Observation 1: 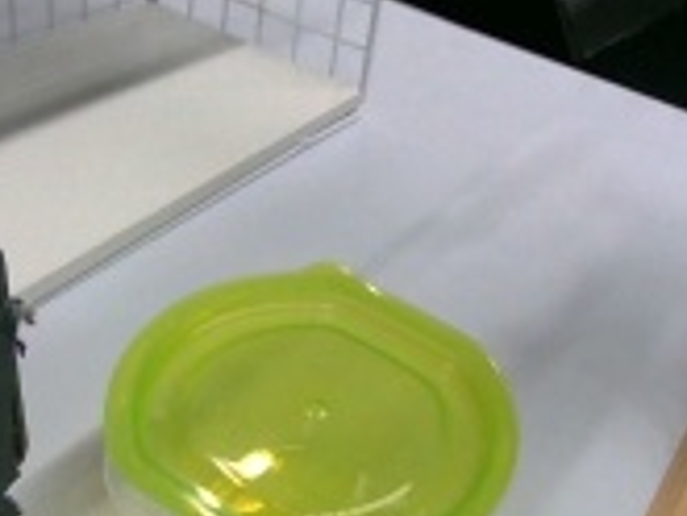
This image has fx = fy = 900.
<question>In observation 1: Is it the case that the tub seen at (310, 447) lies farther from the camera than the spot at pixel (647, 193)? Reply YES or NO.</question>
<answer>NO</answer>
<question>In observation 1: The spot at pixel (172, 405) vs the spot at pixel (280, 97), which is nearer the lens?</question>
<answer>the spot at pixel (172, 405)</answer>
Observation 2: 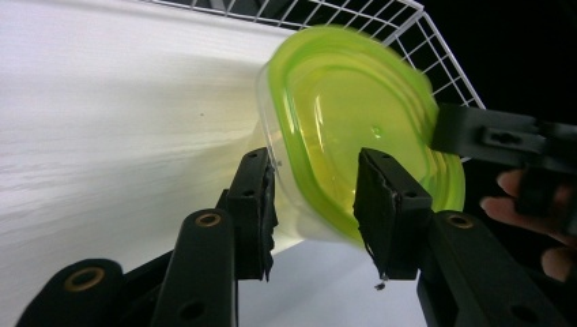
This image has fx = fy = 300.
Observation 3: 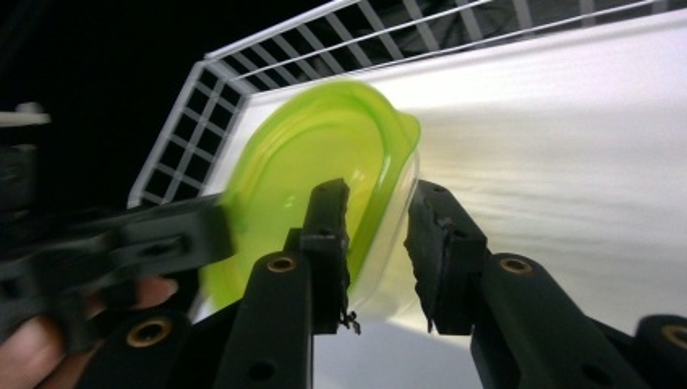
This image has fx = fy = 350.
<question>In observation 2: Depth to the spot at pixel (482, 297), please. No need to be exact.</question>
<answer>about 2 inches</answer>
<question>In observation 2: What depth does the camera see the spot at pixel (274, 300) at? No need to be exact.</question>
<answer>about 14 inches</answer>
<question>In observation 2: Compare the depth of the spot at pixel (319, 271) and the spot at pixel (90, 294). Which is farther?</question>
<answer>the spot at pixel (319, 271)</answer>
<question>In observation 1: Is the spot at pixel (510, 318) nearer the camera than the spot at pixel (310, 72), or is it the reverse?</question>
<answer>the spot at pixel (510, 318)</answer>
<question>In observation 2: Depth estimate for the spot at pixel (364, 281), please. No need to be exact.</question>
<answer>about 17 inches</answer>
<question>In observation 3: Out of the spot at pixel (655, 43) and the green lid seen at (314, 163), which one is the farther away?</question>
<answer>the spot at pixel (655, 43)</answer>
